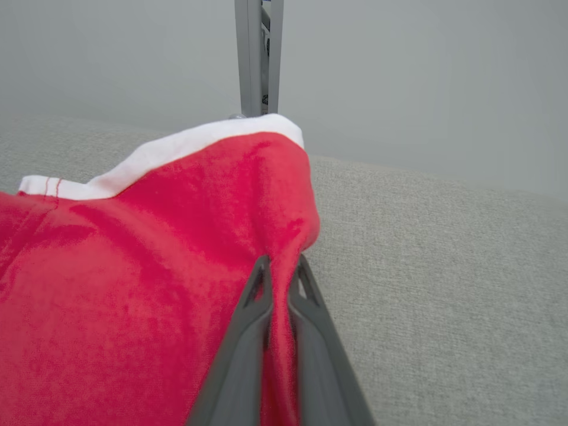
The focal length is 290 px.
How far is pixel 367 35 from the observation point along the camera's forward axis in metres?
0.400

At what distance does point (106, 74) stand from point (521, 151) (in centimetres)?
71.3

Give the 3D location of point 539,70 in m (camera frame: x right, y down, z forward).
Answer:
(0.351, -0.196, 0.393)

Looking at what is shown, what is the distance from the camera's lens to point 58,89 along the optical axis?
519 millimetres

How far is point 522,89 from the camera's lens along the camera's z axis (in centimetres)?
41.5

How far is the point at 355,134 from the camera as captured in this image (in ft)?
1.682

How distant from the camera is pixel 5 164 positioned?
0.215 meters

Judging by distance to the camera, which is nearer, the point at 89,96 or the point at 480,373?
the point at 480,373

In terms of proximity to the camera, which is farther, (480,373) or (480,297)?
(480,297)

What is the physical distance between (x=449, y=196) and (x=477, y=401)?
16.5 cm

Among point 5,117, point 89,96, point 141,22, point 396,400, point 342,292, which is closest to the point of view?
point 396,400

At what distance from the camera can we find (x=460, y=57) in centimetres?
40.0

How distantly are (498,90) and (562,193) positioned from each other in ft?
0.850

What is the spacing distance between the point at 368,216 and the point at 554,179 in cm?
50.1

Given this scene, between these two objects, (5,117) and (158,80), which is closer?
(5,117)

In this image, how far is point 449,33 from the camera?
0.382m

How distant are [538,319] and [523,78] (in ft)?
1.252

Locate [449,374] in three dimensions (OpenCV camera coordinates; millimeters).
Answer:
(86, 84, 151)

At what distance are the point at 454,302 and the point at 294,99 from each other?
0.399 metres

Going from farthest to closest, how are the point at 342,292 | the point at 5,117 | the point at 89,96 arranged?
the point at 89,96 > the point at 5,117 > the point at 342,292

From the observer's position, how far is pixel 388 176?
0.889 feet

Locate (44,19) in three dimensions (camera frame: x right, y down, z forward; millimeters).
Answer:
(-380, -308, 431)

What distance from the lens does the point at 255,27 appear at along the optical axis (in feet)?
1.364
